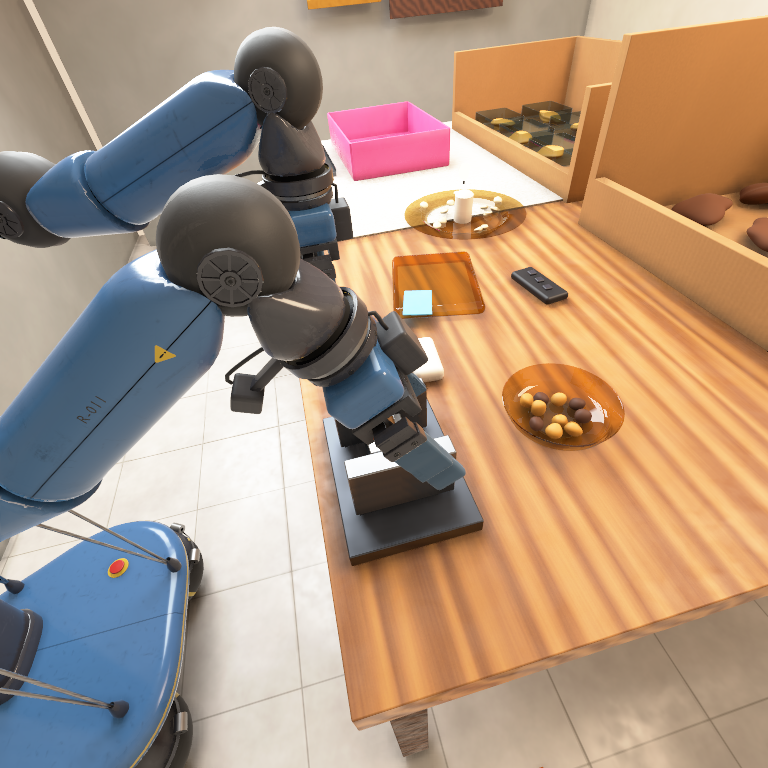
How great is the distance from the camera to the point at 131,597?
3.233 ft

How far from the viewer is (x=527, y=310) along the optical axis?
0.922 meters

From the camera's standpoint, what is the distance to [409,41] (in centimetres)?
264.9

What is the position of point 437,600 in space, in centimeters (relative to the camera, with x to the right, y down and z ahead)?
(6.4, 26.0, 50.8)

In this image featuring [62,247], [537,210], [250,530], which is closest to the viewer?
[537,210]

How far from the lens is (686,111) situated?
3.412ft

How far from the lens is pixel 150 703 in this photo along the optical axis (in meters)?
0.835

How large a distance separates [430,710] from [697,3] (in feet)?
10.582

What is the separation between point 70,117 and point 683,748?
12.661 ft

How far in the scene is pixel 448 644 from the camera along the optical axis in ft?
1.555

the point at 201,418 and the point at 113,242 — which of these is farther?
the point at 113,242

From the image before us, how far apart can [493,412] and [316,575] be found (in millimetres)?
846

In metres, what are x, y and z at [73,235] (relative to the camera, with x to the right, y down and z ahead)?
(-0.340, -0.162, 0.463)

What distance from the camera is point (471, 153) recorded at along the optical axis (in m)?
1.726

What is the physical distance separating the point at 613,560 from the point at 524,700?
2.363 feet

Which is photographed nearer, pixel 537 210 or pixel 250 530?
pixel 537 210

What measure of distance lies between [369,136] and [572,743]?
227.5 centimetres

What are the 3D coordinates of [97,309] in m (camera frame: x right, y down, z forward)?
(-0.155, -0.040, 0.229)

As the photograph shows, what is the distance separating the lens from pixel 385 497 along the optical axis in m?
0.558

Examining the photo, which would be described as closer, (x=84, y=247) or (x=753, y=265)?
(x=753, y=265)

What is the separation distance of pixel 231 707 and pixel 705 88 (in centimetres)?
188.9

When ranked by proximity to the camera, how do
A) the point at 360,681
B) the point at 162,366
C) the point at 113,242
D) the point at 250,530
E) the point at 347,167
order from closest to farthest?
1. the point at 162,366
2. the point at 360,681
3. the point at 250,530
4. the point at 347,167
5. the point at 113,242

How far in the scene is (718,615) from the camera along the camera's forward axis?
3.625 ft
